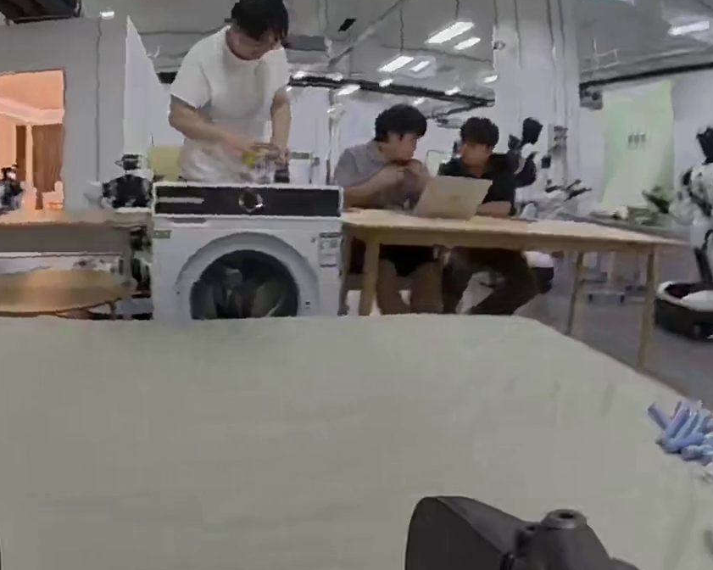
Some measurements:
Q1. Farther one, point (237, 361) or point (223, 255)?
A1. point (223, 255)

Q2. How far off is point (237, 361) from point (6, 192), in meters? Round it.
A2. ~3.1 m

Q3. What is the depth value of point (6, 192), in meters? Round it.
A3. ~2.8 m

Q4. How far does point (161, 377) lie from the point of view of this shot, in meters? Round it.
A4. ~0.6 m

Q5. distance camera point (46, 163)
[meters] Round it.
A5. ~5.4 m

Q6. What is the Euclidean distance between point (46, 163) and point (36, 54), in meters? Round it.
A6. ~1.5 m

